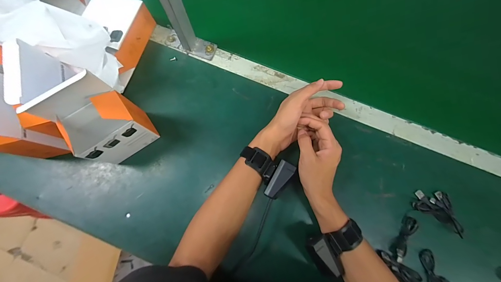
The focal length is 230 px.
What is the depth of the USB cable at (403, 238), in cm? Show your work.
Endpoints: (413, 217), (394, 259)
Physical size: about 8.1 cm
Size in pixels = sqrt((413 - 394)^2 + (259 - 217)^2) = 46 px
Depth = focal length * physical size / size in pixels = 230 * 8.1 / 46 = 40.5 cm
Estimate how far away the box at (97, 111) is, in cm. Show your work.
Endpoints: (16, 110), (159, 136)
Physical size: about 23.2 cm
Size in pixels = sqrt((159 - 16)^2 + (136 - 110)^2) = 145 px
Depth = focal length * physical size / size in pixels = 230 * 23.2 / 145 = 36.8 cm
